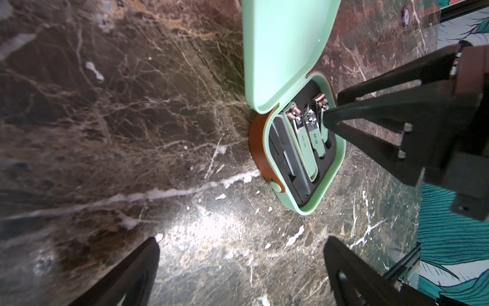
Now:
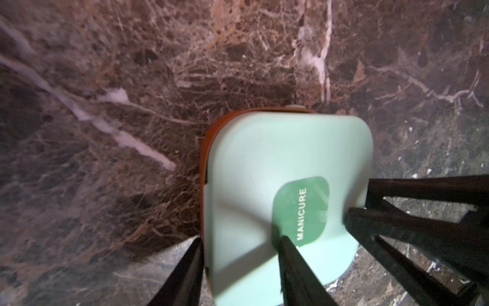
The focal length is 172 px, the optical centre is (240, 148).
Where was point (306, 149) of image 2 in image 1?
[322, 28]
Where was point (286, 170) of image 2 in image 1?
[312, 30]
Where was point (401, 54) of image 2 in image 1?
[355, 48]
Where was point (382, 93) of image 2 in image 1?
[346, 64]
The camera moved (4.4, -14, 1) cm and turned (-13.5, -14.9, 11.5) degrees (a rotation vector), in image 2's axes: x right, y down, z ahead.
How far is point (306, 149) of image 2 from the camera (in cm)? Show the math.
Match in image 1: (322, 28)
Lens distortion: small, but non-square pixels can throw off triangulation
Estimated depth ≈ 8.8 cm
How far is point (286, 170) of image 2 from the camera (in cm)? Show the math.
Match in image 1: (312, 30)
Lens distortion: small, but non-square pixels can throw off triangulation
Estimated depth ≈ 8.6 cm
